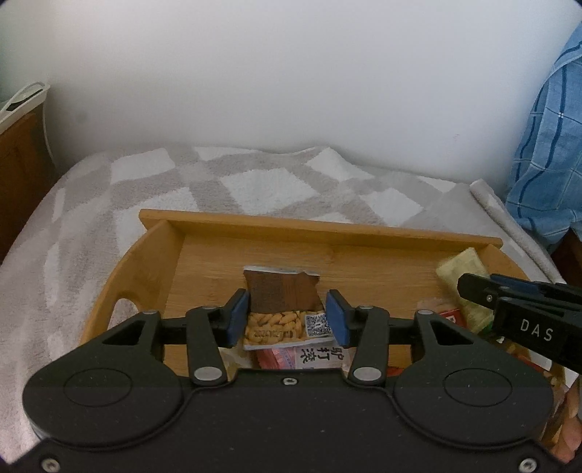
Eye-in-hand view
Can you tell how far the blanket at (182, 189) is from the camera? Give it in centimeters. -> 28 cm.
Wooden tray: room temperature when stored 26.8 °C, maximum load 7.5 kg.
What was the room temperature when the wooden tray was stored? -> The room temperature was 26.8 °C.
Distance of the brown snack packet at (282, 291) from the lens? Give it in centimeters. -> 15 cm.
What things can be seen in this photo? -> A wooden tray, packets, a checked cloth, blue fabric and a black gripper.
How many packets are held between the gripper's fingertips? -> There is one packet between the fingertips.
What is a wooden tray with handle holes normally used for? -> It is normally used for holding and carrying things.
